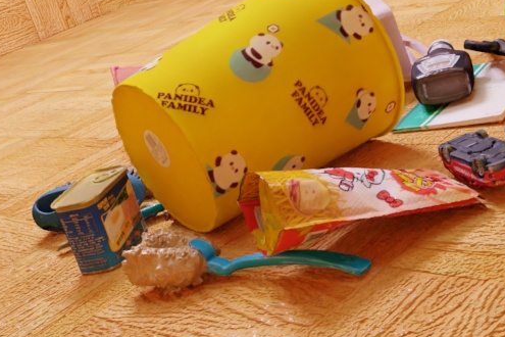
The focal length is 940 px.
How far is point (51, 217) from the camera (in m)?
1.10
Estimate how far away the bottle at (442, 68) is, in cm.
122.3
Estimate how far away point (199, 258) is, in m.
0.83
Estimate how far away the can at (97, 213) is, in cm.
101.3
